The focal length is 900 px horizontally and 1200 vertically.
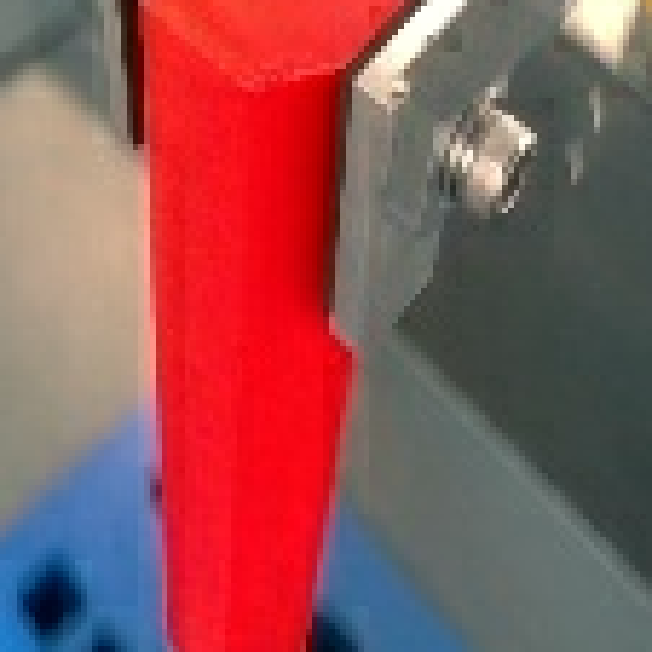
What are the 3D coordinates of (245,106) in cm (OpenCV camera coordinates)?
(-1.1, -2.2, 11.9)

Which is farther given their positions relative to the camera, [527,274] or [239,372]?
[527,274]

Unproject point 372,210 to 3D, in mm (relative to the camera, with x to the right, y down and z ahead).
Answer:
(6, -12, 124)

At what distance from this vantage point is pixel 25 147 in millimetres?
534

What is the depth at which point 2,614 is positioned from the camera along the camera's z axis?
1.130ft

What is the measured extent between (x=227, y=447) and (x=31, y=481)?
0.30m

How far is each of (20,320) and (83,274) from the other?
0.135 ft

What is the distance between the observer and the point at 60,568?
360 millimetres

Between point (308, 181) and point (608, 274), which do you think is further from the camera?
point (608, 274)

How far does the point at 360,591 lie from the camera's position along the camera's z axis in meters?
0.37

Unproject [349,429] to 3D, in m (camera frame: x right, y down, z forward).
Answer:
(0.011, 0.041, 0.469)

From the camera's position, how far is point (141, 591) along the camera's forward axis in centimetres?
35.8

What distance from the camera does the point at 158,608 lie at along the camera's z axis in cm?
35.3

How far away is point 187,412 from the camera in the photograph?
0.538ft

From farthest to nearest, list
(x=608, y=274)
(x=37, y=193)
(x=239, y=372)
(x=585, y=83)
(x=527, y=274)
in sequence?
1. (x=37, y=193)
2. (x=527, y=274)
3. (x=608, y=274)
4. (x=585, y=83)
5. (x=239, y=372)

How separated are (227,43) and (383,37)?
2.1 centimetres

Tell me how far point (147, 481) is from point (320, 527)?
209mm

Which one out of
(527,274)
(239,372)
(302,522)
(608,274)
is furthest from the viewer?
(527,274)

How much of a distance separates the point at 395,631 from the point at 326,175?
0.855 feet

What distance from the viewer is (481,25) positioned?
0.387ft

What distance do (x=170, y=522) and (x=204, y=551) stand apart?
0.037 ft

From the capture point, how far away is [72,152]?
0.54 meters

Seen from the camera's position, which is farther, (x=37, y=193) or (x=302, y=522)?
(x=37, y=193)
